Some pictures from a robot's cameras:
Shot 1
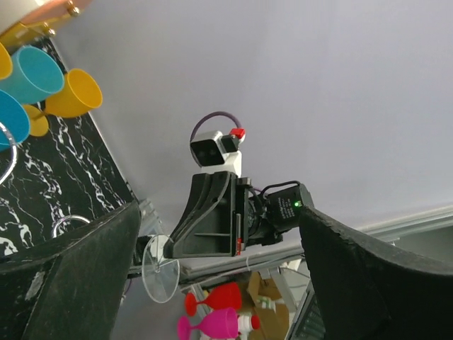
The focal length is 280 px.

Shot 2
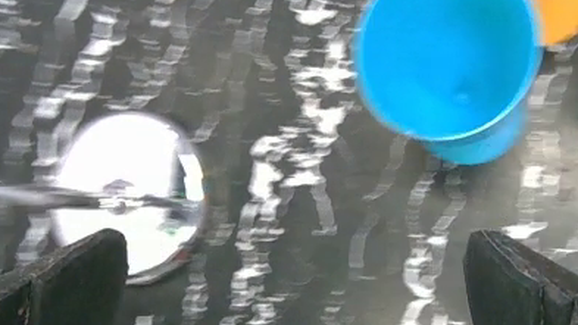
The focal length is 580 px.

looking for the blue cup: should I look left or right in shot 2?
Right.
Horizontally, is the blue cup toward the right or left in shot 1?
Left.
